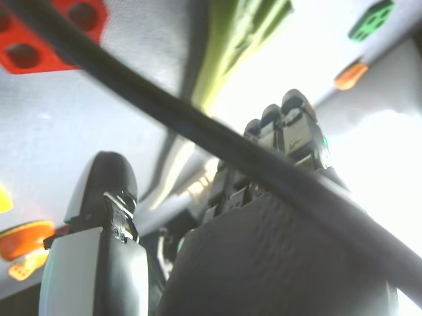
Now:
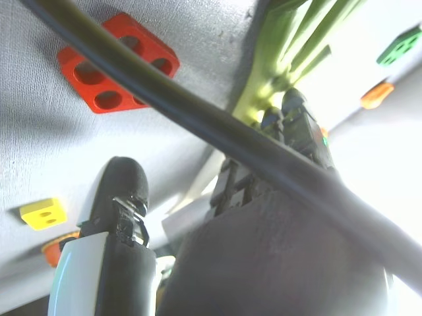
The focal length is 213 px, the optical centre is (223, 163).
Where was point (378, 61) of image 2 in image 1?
[349, 36]
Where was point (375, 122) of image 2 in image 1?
[350, 105]
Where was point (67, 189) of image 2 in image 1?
[5, 173]
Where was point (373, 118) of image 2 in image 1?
[348, 100]
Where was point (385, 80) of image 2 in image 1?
[359, 60]
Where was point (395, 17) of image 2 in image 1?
out of view
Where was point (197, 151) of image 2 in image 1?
[160, 130]
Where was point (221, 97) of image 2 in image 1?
[176, 64]
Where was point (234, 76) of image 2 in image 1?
[187, 37]
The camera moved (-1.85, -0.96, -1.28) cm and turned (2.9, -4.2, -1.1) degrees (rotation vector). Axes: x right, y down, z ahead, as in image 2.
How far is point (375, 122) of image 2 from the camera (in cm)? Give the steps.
In image 1: (350, 105)
Lens distortion: small
Corrected for the turn = (350, 105) rotated by (-2.9, 4.2, 1.1) degrees = (371, 117)
Shift in y = 117 − 122 = -5 px, too small to triangulate
Estimated depth ≈ 43.5 cm
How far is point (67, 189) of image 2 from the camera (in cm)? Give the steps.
In image 1: (5, 173)
Lens distortion: too large to triangulate
Estimated depth ≈ 17.3 cm
